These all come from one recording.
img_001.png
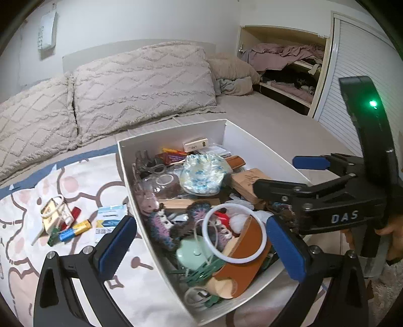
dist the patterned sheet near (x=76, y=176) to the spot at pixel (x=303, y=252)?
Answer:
Approx. 43.1 centimeters.
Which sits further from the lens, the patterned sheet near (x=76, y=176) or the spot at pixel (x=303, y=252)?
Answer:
The patterned sheet near (x=76, y=176).
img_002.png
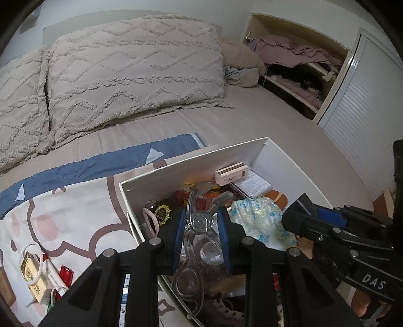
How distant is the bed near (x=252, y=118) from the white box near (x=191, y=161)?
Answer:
Approx. 48.1 centimeters.
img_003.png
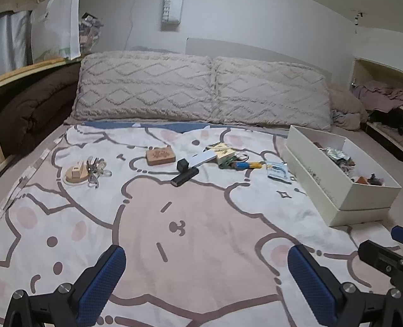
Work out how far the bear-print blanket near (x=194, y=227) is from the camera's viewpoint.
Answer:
Approx. 32.2 centimeters.
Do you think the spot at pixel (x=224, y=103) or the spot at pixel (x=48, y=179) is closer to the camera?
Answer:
The spot at pixel (x=48, y=179).
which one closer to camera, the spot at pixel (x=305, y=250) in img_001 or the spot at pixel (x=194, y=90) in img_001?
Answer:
The spot at pixel (x=305, y=250) in img_001.
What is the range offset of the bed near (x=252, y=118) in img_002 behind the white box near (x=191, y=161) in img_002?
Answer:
Approx. 37.8 centimeters.
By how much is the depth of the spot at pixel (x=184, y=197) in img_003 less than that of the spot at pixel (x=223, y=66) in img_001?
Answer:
43.1 centimeters.
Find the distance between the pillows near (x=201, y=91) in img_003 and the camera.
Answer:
Approx. 85.0 centimeters.
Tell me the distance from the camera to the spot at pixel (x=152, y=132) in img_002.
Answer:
Approx. 38.8 centimeters.
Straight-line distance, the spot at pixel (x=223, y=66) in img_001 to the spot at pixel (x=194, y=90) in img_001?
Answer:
Approx. 39.9 centimeters.
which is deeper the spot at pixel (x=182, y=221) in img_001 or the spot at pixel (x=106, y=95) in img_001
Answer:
The spot at pixel (x=106, y=95) in img_001.
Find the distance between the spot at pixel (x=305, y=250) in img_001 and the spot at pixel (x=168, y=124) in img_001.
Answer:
Approx. 59.5 centimeters.
